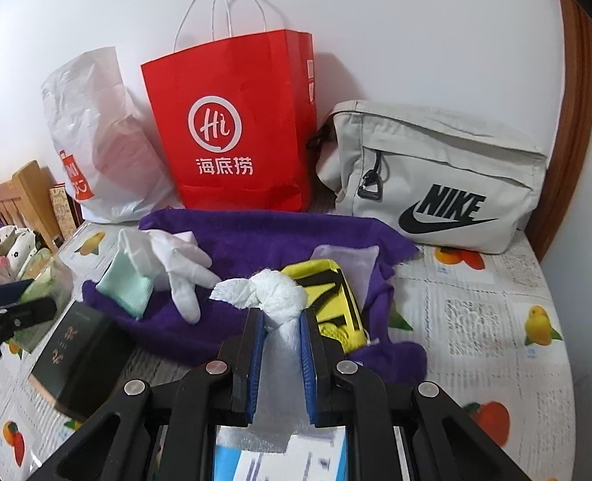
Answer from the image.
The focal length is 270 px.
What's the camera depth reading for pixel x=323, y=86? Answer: about 37.9 cm
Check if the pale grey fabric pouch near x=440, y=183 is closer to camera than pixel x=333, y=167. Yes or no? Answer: yes
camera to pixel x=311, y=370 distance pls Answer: about 7.4 cm
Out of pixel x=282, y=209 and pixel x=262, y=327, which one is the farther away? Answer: pixel x=282, y=209
